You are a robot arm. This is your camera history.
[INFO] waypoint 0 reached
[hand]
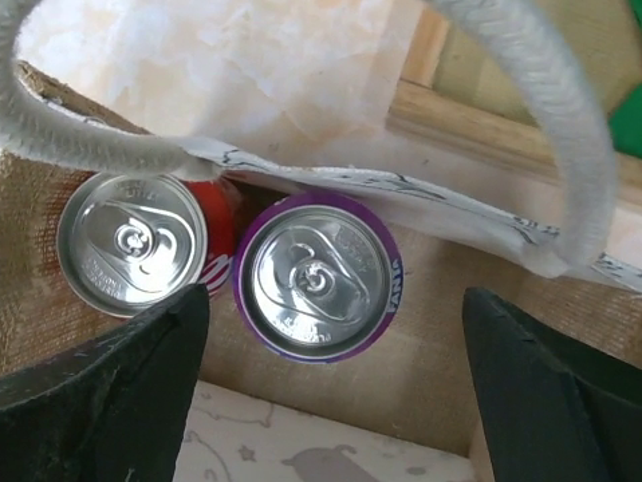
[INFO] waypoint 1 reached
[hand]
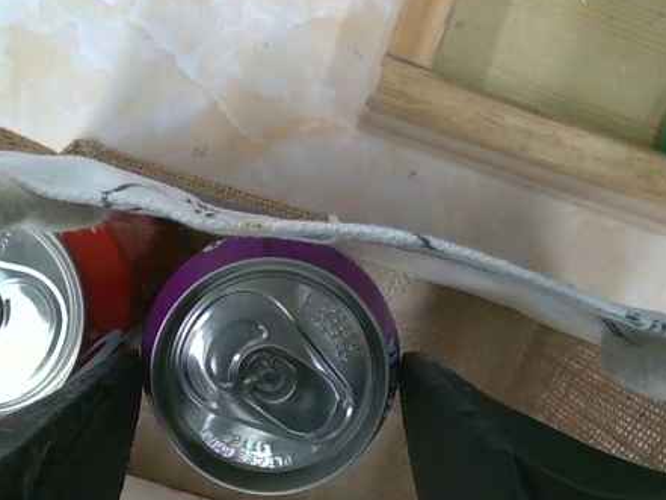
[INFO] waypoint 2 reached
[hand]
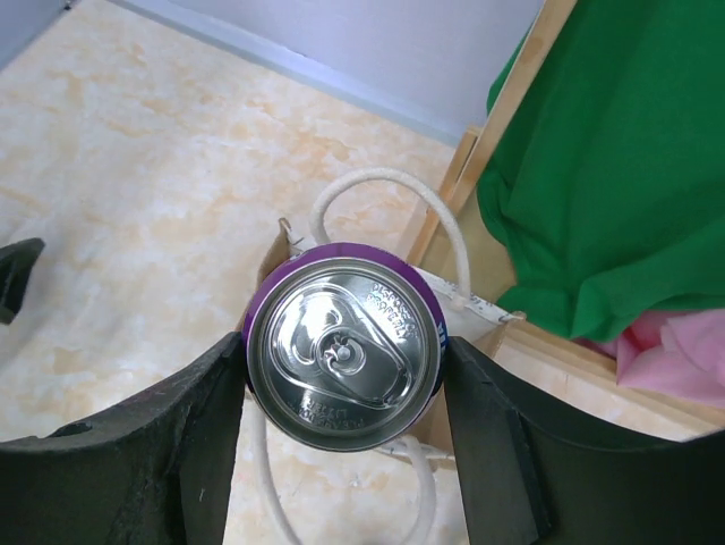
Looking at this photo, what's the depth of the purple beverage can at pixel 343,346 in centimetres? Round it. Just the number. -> 13
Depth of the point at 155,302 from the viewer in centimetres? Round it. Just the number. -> 49
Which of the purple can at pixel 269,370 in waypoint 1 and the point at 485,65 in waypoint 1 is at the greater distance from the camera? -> point at 485,65 in waypoint 1
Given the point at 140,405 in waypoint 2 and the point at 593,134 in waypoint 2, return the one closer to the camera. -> point at 140,405 in waypoint 2
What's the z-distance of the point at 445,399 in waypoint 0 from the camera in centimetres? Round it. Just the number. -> 30
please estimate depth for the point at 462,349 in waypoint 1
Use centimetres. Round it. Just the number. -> 25
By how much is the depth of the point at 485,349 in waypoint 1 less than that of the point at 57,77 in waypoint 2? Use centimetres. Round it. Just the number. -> 35
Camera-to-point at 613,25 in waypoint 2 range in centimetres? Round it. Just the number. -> 30
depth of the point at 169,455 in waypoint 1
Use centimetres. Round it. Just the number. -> 24
